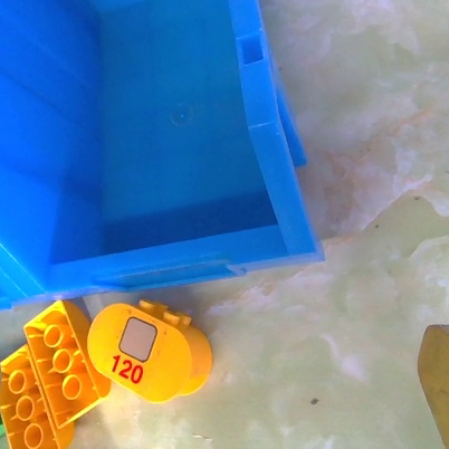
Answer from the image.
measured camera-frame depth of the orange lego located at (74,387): 24.7 centimeters
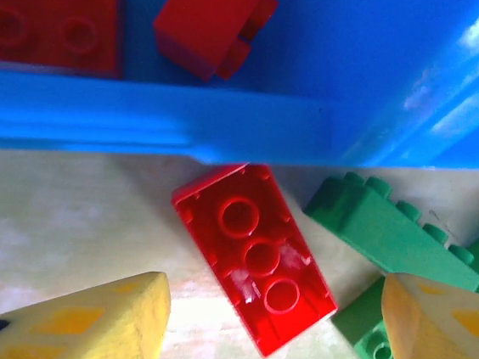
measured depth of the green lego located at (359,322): 13.6 centimeters
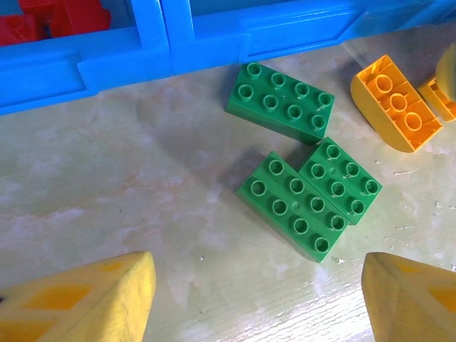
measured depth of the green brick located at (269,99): 19.1 centimeters
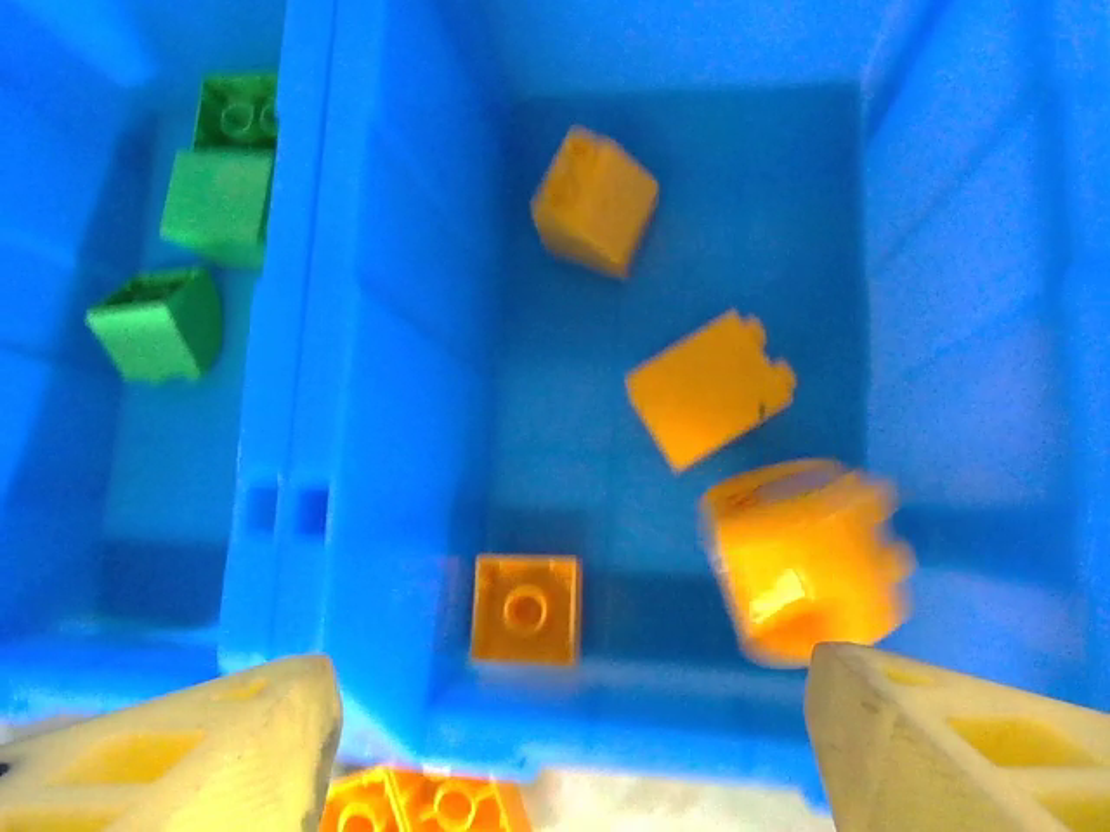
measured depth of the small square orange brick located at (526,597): 21.0 centimeters
